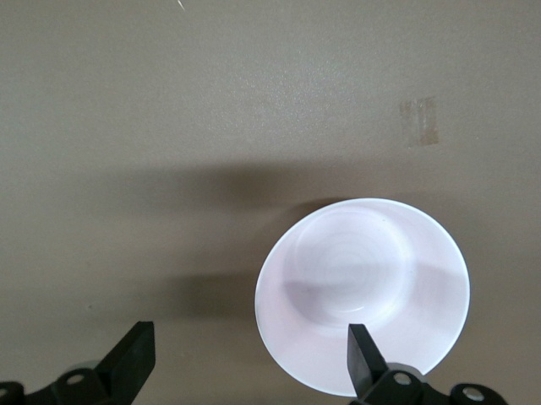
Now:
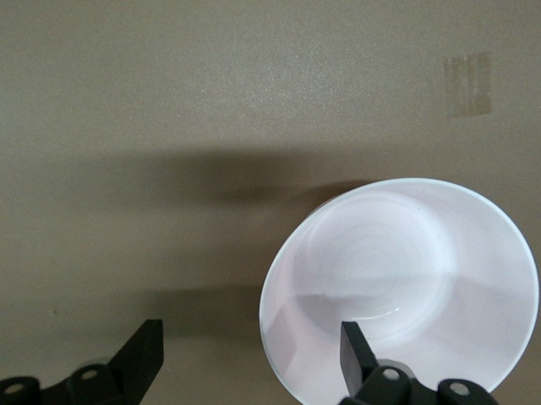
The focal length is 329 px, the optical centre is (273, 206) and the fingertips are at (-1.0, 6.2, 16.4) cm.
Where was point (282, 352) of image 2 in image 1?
[274, 334]
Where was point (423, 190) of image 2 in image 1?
[386, 207]
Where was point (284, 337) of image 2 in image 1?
[276, 324]
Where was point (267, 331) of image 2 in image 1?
[261, 316]
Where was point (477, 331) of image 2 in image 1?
[431, 317]
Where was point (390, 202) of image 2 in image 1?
[360, 214]
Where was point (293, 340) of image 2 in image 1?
[284, 326]
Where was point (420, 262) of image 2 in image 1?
[386, 263]
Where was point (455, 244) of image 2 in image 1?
[413, 248]
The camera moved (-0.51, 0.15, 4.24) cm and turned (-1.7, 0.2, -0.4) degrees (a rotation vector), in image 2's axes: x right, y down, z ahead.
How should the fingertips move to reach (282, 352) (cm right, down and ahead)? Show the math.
In image 1: (274, 334)
Lens distortion: small
Corrected for the turn = (274, 334) rotated by (1.7, -0.2, 0.4) degrees = (272, 323)
Disparity in y = 323 − 352 = -29 px
Pixels from centre = 323 − 206 = 117 px
Depth = (focal length × move down − pixels from centre × move ahead) ÷ disparity = (329 × 0.15 − 117 × 4.24) ÷ (-29) = (49.35 − 496.08) ÷ (-29) = -446.73 ÷ (-29) = 15.4 cm
Right of the camera = (x − centre x) × depth ÷ focal length = (282 − 273) × 15.4 ÷ 329 = 0.4 cm
Down from the camera = (y − centre y) × depth ÷ focal length = (352 − 206) × 15.4 ÷ 329 = 6.8 cm
Offset = (right, down, depth) − fingertips = (0.4, 6.8, 15.4) − (-1.0, 6.2, 16.4) = (1.4, 0.6, -1.0) cm
Between the fingers? yes
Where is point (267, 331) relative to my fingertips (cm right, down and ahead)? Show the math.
In image 1: (261, 316)
Lens distortion: small
Corrected for the turn = (261, 316) rotated by (1.7, -0.2, 0.4) degrees = (259, 305)
Disparity in y = 305 − 331 = -26 px
Pixels from centre = 305 − 206 = 99 px
Depth = (focal length × move down − pixels from centre × move ahead) ÷ disparity = (329 × 0.15 − 99 × 4.24) ÷ (-26) = (49.35 − 419.76) ÷ (-26) = -370.41 ÷ (-26) = 14.2 cm
Right of the camera = (x − centre x) × depth ÷ focal length = (267 − 273) × 14.2 ÷ 329 = -0.3 cm
Down from the camera = (y − centre y) × depth ÷ focal length = (331 − 206) × 14.2 ÷ 329 = 5.4 cm
Offset = (right, down, depth) − fingertips = (-0.3, 5.4, 14.2) − (-1.0, 6.2, 16.4) = (0.7, -0.8, -2.2) cm
Between the fingers? yes
